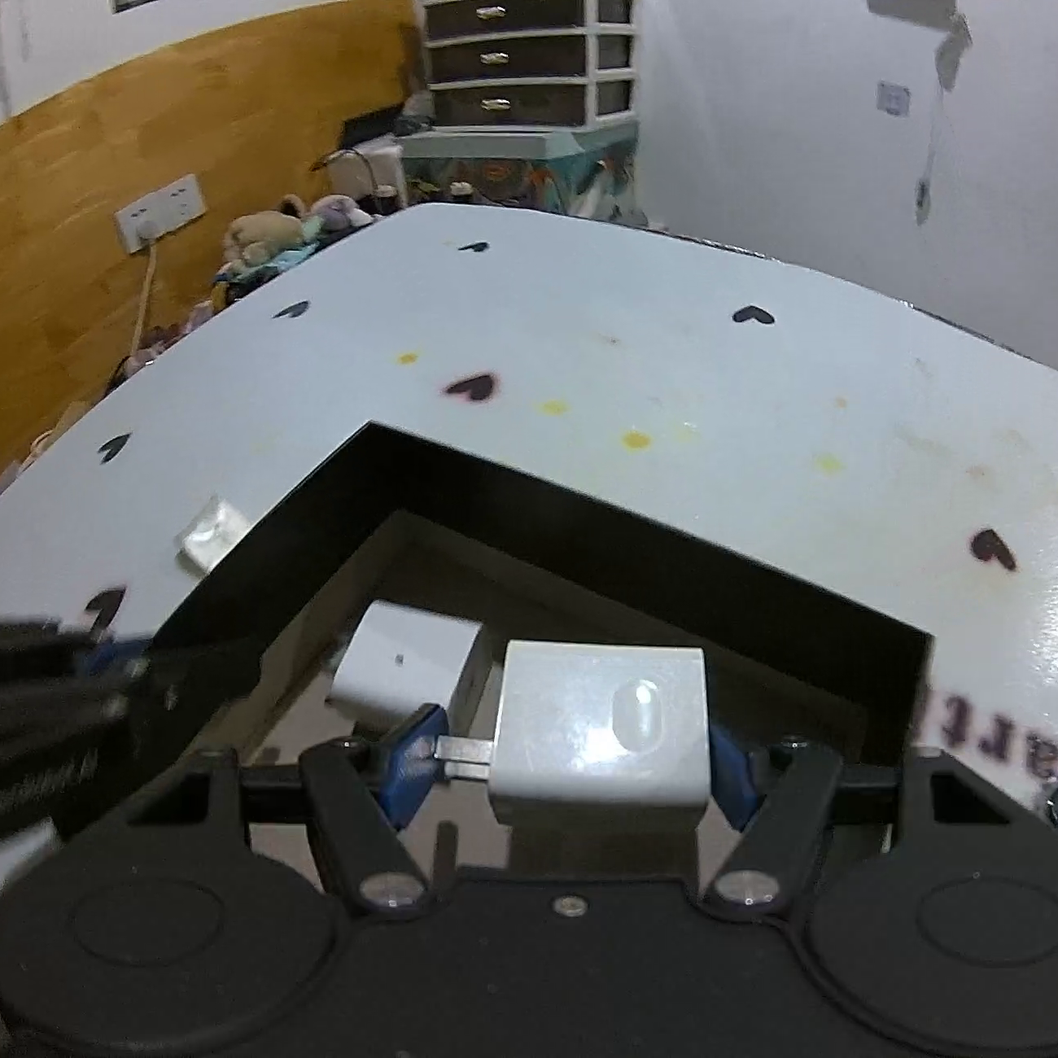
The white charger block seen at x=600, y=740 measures 4cm across.
